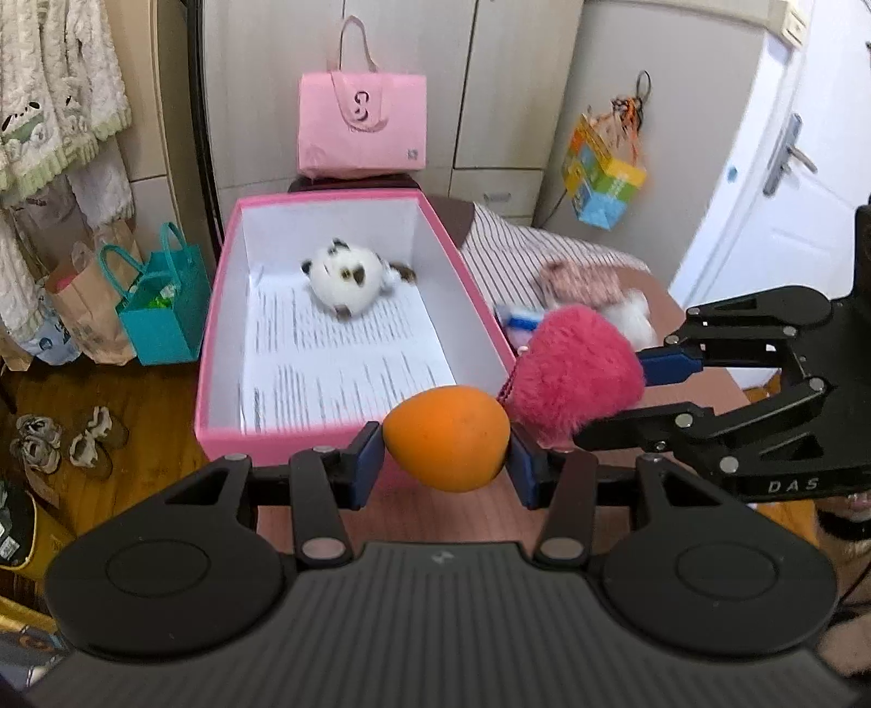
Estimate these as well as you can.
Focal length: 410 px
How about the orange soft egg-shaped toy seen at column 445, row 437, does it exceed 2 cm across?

Yes.

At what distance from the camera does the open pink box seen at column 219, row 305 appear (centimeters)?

Approximately 27.8 cm.

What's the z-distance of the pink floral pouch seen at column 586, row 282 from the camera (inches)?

Roughly 17.7 in.

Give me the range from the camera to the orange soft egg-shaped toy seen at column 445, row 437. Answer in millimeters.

Around 129 mm.

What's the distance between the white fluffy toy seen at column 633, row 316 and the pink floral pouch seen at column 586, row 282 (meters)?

Straight line: 0.069 m.

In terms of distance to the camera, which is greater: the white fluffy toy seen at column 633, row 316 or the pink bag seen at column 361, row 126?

The pink bag is deeper.

